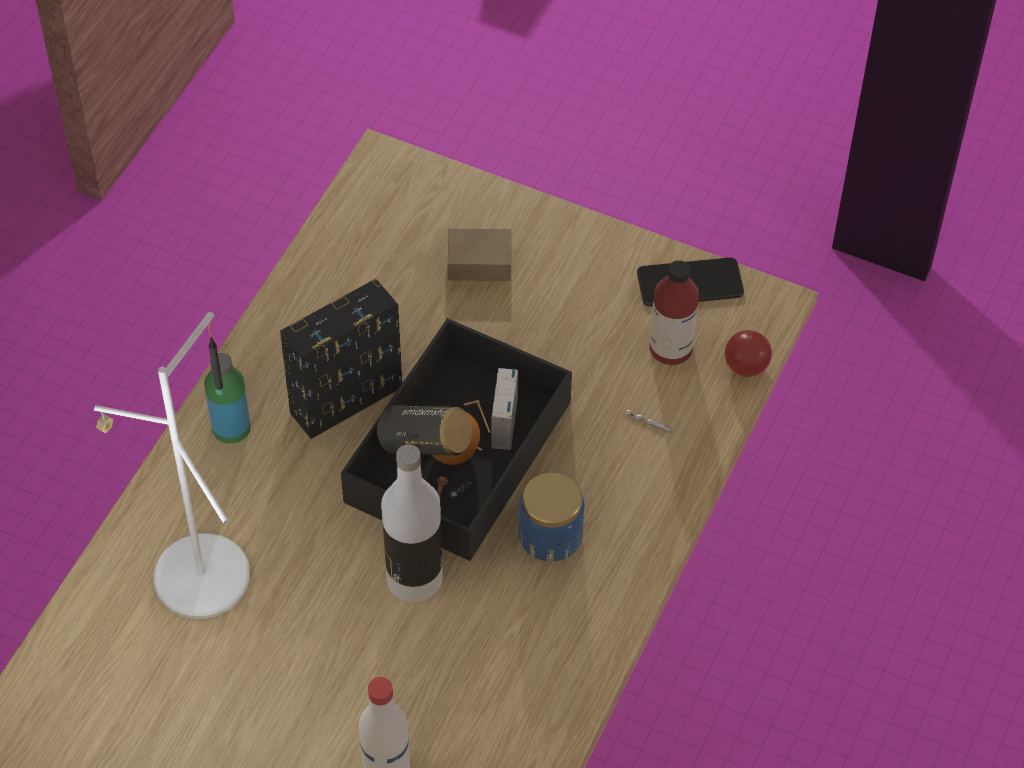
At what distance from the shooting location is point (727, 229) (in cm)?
466.4

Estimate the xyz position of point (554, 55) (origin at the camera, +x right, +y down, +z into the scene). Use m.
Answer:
(0.088, -0.682, 4.931)

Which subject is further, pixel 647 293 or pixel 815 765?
pixel 815 765

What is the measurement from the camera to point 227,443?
334.6 cm

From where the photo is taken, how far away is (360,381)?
332.3cm

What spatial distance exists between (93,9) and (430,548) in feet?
5.547

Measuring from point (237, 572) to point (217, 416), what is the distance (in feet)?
0.756

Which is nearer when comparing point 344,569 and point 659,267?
point 344,569

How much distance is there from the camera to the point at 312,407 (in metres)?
3.294

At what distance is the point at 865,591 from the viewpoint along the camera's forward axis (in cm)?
418.9

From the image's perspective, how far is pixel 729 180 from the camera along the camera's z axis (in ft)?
15.542

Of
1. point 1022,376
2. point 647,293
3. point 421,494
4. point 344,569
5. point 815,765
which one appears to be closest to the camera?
point 421,494

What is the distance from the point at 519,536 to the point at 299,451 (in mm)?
343

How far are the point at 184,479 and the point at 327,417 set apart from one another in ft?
1.208

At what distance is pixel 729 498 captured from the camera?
14.107 ft

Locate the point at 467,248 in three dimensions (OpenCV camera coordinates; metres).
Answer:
(-0.066, -0.200, 3.503)

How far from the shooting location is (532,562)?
3236 millimetres
